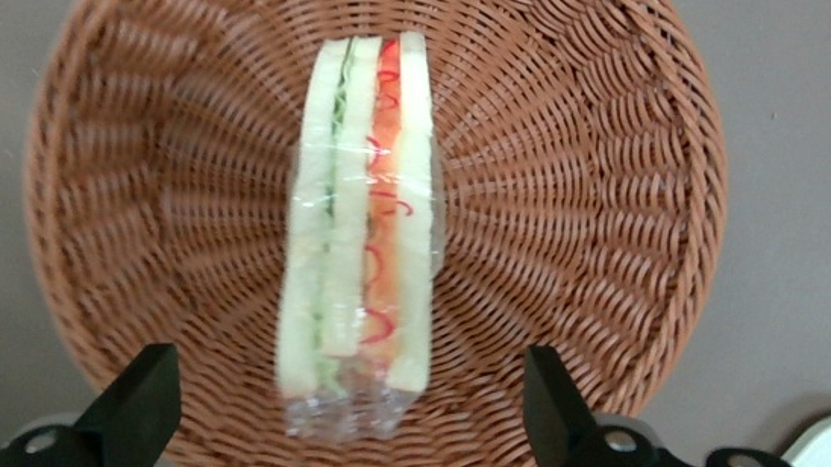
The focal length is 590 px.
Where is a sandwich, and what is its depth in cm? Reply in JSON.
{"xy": [363, 235], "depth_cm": 20.1}
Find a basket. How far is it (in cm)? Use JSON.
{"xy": [138, 144], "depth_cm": 27.7}
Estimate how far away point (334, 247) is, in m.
0.199
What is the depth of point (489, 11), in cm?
27.4
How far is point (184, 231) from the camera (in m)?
0.291
